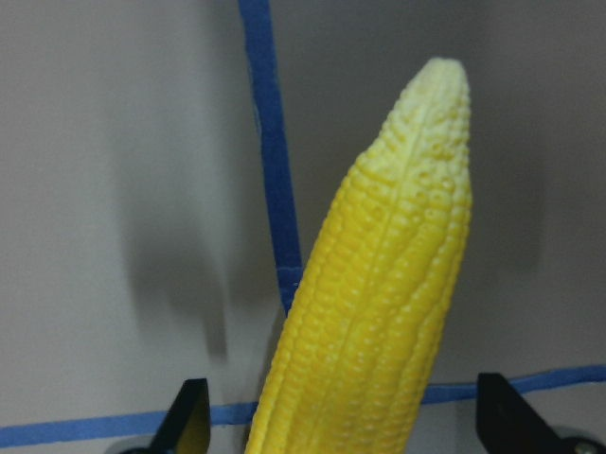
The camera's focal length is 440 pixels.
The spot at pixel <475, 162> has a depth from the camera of 16.8 cm.
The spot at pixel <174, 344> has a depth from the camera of 18.7 cm.
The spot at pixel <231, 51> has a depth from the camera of 15.5 cm.
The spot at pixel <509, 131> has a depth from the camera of 16.5 cm.
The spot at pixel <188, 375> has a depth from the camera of 19.0 cm.
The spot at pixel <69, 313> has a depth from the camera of 18.2 cm.
